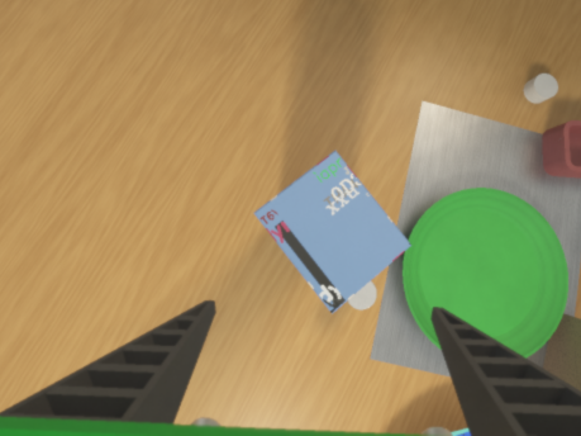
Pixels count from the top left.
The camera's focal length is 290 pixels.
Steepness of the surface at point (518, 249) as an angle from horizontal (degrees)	0
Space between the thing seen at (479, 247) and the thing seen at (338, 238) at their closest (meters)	0.07
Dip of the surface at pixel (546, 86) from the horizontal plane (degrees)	0
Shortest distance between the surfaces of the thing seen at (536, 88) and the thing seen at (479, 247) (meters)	0.13
